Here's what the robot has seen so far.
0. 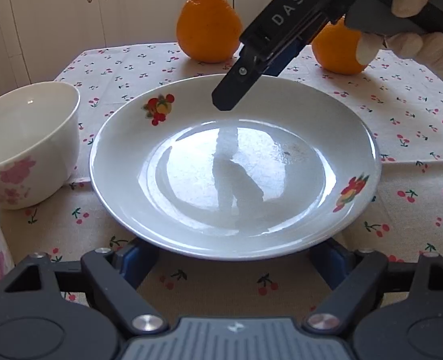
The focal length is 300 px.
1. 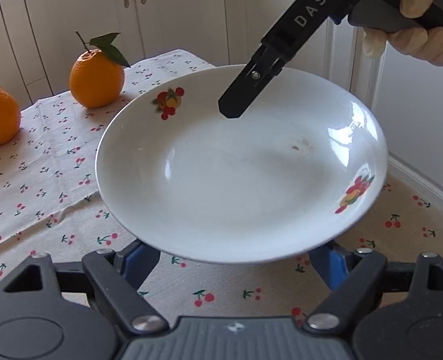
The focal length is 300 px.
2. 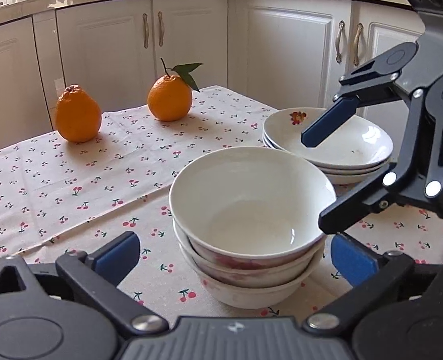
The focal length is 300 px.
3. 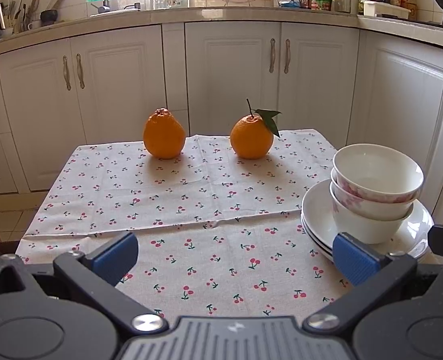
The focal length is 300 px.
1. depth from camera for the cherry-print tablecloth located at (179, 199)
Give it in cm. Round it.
47
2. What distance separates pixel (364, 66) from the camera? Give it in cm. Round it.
115
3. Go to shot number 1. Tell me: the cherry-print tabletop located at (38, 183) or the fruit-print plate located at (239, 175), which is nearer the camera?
fruit-print plate
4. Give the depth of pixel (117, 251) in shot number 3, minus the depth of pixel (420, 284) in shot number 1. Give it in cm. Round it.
5
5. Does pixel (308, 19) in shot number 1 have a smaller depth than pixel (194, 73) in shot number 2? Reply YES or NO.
YES
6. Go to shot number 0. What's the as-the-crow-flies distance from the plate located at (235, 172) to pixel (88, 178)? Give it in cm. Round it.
11
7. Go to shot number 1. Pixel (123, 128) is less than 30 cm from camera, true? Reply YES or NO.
YES
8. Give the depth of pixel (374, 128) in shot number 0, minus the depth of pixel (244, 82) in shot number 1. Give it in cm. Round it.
8
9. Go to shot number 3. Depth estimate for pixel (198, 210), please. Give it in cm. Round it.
44
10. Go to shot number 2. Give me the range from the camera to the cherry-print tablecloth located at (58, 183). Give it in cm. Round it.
37
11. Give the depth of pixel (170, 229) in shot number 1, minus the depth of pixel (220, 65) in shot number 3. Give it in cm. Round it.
-99
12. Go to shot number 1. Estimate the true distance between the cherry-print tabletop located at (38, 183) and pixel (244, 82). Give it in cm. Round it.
26
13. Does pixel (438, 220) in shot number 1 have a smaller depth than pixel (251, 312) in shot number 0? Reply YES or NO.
NO
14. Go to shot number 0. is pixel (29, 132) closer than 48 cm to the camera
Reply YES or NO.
YES
